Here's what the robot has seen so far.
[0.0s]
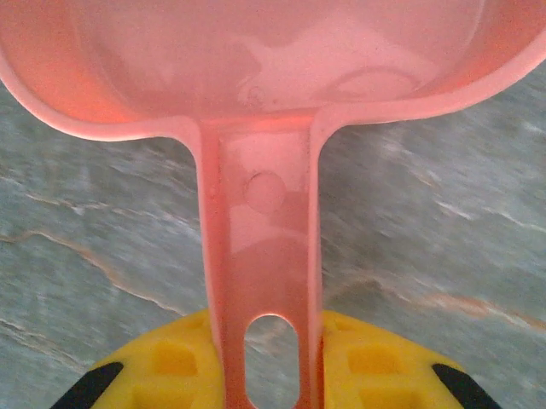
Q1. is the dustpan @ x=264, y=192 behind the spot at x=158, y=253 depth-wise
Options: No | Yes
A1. No

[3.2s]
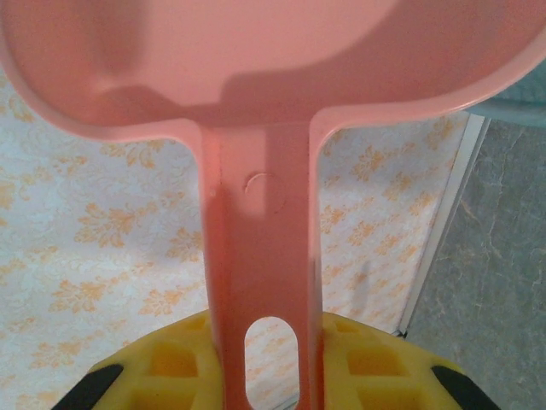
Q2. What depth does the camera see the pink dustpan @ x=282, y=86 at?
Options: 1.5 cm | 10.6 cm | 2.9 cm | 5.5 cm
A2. 10.6 cm

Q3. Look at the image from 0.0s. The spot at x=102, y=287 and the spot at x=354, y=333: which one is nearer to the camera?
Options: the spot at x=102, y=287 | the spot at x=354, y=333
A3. the spot at x=354, y=333

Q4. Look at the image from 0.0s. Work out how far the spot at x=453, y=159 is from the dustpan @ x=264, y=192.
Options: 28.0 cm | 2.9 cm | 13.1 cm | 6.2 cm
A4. 6.2 cm

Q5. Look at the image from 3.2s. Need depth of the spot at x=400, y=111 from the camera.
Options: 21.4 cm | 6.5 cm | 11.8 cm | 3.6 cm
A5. 6.5 cm

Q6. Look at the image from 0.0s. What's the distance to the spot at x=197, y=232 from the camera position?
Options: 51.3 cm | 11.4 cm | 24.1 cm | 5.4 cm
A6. 11.4 cm

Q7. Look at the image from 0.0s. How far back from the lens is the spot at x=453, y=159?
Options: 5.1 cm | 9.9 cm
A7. 9.9 cm

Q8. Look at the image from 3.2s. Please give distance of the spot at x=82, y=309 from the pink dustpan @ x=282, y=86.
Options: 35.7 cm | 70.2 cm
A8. 35.7 cm

